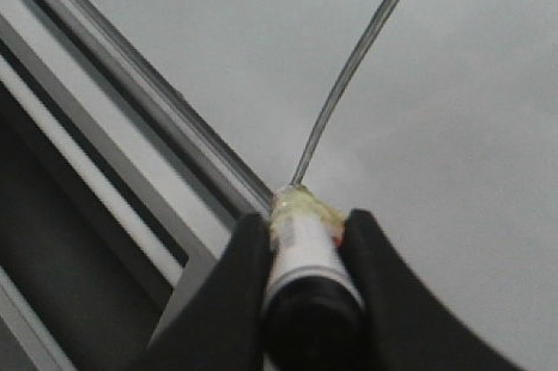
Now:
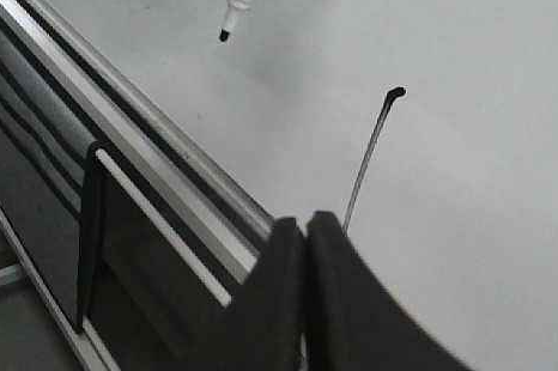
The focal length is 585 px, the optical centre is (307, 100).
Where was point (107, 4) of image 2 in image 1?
out of view
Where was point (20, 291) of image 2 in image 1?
out of view
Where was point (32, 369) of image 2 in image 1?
out of view
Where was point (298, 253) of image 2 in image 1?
on the gripper
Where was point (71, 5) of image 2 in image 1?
out of view
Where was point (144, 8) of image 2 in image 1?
out of view
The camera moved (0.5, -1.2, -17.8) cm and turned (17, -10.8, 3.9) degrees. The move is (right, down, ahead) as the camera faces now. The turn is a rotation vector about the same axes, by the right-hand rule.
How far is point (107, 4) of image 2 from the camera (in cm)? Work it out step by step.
In image 1: out of view, so can't triangulate
Depth by eye ≈ 52.5 cm
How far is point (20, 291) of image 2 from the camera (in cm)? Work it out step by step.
In image 1: out of view, so can't triangulate
Depth by eye ≈ 126.7 cm
